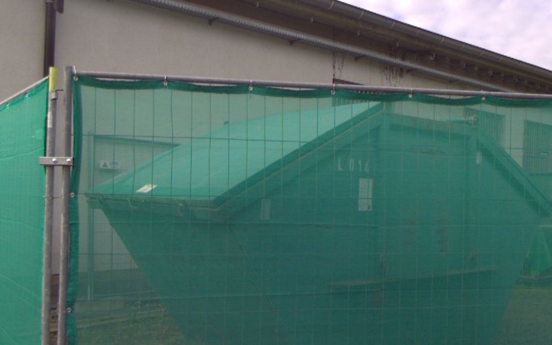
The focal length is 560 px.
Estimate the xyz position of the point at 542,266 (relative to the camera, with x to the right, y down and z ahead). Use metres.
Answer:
(1.57, 0.54, 3.50)

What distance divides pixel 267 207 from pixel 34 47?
3966mm

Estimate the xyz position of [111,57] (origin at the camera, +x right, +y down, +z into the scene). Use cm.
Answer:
(-194, -130, 640)

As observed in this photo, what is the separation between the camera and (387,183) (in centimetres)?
340

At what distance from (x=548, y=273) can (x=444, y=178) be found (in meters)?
0.81

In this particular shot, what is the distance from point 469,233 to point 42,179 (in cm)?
244

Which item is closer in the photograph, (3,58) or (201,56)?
(3,58)

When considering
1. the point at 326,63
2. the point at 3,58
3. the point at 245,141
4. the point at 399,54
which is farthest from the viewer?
the point at 399,54

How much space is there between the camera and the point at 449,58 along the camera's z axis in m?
11.1

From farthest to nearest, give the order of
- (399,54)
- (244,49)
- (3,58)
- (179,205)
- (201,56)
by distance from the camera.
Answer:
(399,54) → (244,49) → (201,56) → (3,58) → (179,205)

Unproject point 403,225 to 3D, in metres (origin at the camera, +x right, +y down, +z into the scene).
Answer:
(0.75, 0.31, 3.44)

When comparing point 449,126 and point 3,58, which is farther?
point 3,58

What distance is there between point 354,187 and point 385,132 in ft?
1.20

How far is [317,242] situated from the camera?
329cm

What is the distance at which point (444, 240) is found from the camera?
3.42 m

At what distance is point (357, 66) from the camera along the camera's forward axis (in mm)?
9366

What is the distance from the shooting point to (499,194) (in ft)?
11.1

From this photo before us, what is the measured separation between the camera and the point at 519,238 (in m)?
3.44

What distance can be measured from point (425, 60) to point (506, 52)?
1766 millimetres

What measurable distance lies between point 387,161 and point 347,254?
59cm

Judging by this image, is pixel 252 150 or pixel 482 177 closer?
pixel 252 150

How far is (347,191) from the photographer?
3.31 metres

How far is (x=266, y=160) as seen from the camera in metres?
3.09
